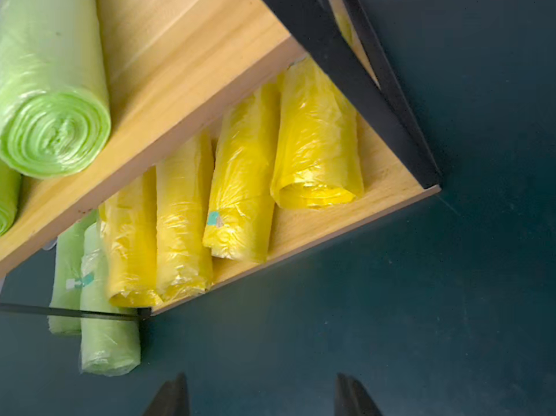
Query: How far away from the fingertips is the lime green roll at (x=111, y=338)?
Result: 0.307 m
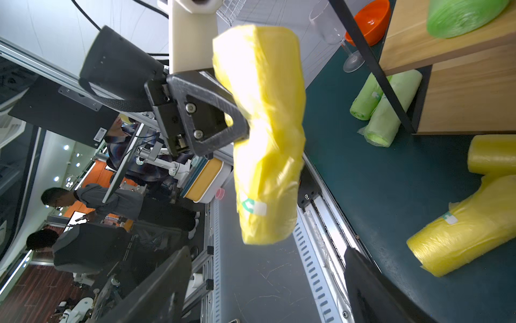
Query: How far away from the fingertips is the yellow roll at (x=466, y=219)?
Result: 0.270 m
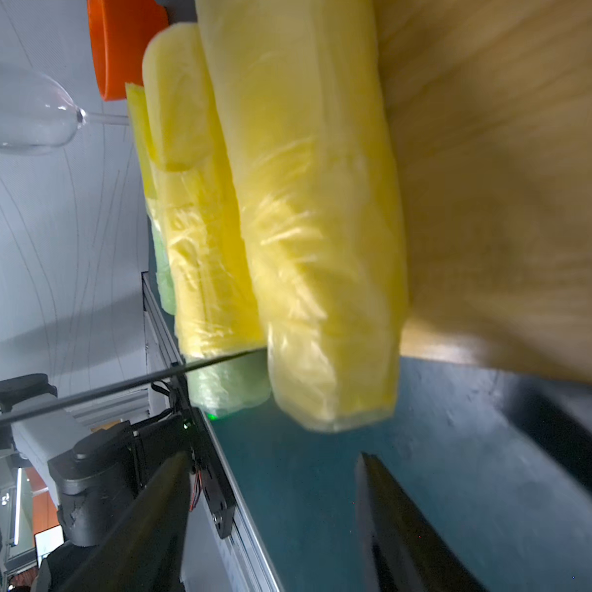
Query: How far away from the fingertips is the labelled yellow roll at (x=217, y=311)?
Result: 0.068 m
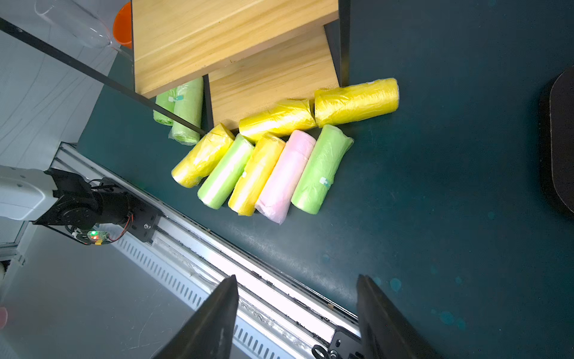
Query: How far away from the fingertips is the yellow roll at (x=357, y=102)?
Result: 0.306 m
